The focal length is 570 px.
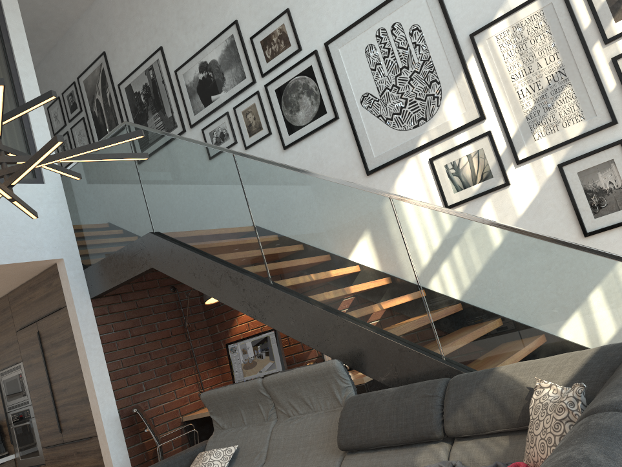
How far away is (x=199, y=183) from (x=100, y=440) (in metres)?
2.43

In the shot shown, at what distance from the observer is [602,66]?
3.55m

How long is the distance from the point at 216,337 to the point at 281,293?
7.99 feet

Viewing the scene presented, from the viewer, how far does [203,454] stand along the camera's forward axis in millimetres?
3704

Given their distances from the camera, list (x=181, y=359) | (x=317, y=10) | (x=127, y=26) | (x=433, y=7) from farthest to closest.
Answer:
(x=127, y=26) → (x=181, y=359) → (x=317, y=10) → (x=433, y=7)

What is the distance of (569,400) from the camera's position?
2042mm

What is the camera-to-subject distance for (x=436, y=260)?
306 cm

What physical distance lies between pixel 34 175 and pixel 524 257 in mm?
4276

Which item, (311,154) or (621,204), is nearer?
(621,204)

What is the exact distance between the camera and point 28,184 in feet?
16.5

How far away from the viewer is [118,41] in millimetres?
6603

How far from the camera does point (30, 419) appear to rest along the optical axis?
605 cm

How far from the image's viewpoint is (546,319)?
8.95 feet

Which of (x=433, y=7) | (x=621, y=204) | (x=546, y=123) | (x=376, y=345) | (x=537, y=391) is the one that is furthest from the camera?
(x=433, y=7)

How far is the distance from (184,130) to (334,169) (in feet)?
6.42

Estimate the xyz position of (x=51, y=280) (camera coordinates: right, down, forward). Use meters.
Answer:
(-2.34, 0.42, 5.18)

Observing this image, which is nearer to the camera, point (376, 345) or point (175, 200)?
point (376, 345)

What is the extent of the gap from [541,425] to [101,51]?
6.43 meters

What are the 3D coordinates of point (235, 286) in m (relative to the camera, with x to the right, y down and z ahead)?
(-0.52, 0.36, 3.96)

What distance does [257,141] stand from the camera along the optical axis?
17.6 feet

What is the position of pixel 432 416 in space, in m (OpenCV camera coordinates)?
(0.57, 0.86, 2.70)

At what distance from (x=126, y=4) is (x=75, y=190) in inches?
99.0

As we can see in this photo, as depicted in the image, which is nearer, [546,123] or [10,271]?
[546,123]
